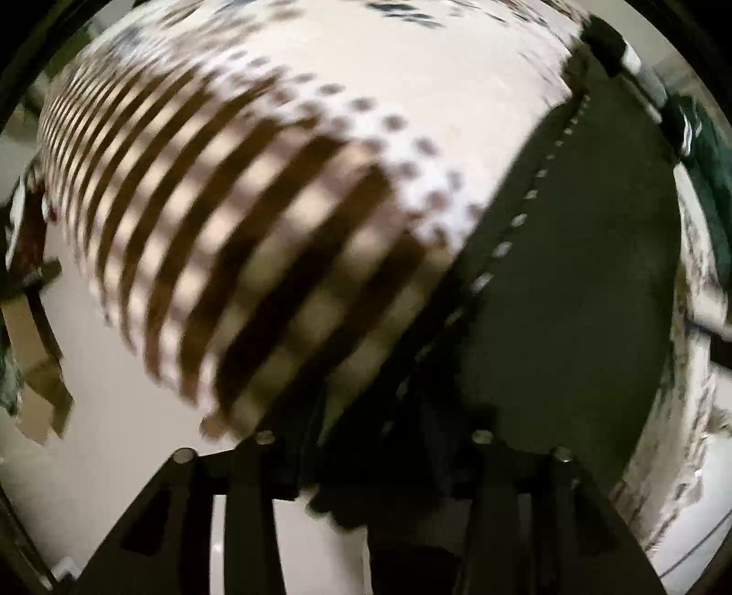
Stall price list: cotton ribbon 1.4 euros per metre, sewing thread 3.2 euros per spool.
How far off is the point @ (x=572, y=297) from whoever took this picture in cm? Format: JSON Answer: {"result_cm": 12.2}
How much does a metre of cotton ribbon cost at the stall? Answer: 1.4 euros
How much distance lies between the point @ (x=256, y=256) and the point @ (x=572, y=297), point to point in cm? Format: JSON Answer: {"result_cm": 15.6}
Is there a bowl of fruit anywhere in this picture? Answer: No, there isn't.
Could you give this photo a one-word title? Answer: Fabrics
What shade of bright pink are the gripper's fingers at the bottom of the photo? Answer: They're black, not pink.
